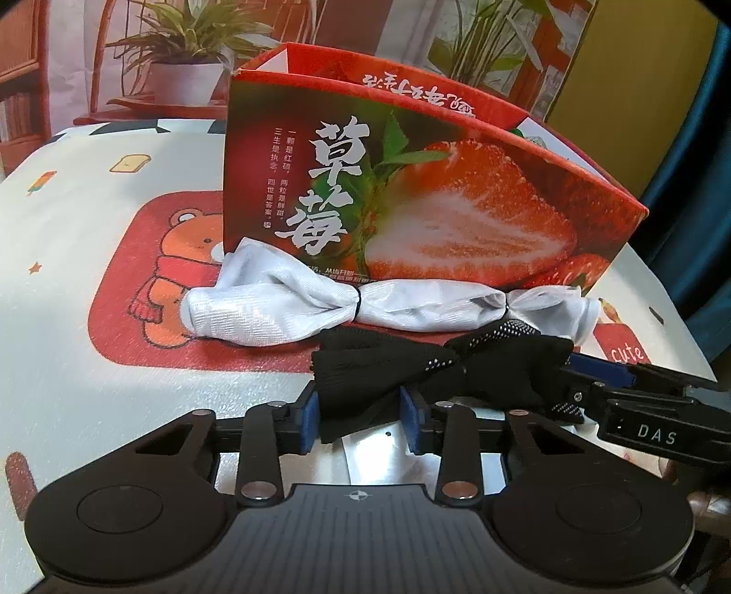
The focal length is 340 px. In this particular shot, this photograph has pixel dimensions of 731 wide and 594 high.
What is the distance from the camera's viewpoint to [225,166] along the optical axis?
0.524ft

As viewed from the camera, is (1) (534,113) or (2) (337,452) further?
(1) (534,113)

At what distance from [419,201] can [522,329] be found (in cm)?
9.6

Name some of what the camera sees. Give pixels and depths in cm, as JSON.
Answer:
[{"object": "red strawberry box", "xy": [425, 201], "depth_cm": 18.4}, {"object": "shiny packet", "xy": [379, 457], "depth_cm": 15.1}, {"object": "white cloth roll", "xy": [347, 306], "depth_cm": 19.6}]

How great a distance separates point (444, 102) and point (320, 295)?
0.987 feet

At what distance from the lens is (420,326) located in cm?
21.2

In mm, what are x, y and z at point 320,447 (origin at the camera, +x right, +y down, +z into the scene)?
(-18, 67, 150)

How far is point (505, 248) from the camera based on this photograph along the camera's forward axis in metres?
0.213

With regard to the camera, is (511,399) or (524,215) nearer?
(511,399)

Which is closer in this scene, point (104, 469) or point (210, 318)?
point (104, 469)

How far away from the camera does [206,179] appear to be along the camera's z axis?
0.284 metres

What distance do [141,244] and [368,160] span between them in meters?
0.172

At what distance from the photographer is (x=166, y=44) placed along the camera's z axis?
0.394 m

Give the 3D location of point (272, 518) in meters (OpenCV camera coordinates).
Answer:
(-0.015, 0.038, 0.050)

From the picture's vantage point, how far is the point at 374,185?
17.5 cm

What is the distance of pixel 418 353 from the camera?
0.161m

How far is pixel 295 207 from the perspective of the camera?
18.2 centimetres

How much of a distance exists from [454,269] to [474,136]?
9.6cm
